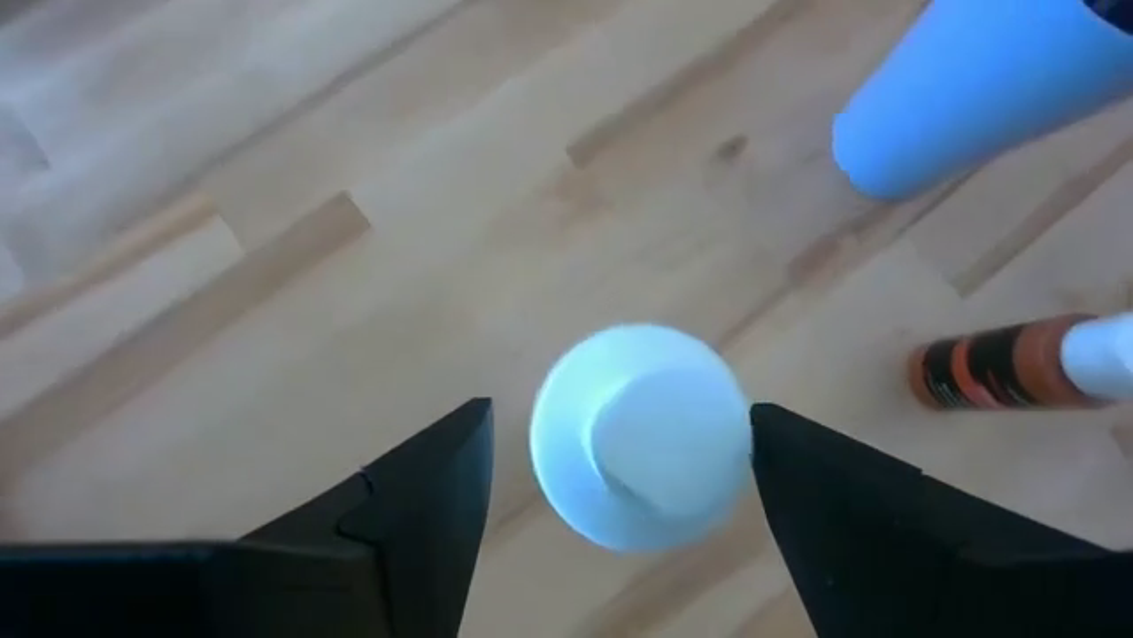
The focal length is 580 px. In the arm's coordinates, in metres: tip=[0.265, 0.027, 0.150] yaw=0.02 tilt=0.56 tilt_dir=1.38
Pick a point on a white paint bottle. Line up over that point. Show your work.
White paint bottle: pixel (641, 435)
Going straight down, the gripper lands at: (624, 424)
Offset right in the image ≈ 0.001 m
Offset up in the image ≈ -0.002 m
Image right, in the arm's axes = (cos(yaw), sin(yaw)) = (cos(0.02), sin(0.02)) = (1.000, 0.020)
Image up, in the arm's axes = (-sin(yaw), cos(yaw)) = (-0.020, 1.000)
Move = offset right × image right + offset up × image up = 0.001 × (1.000, 0.020) + (-0.002) × (-0.020, 1.000) = (0.001, -0.002) m
New position = tip + move = (0.265, 0.027) + (0.001, -0.002) = (0.266, 0.025) m
Distance to move = √(0.001² + (-0.002)²) = 0.002 m
Lined up before moving (within 0.02 m)? 0.002 < 0.02, so yes
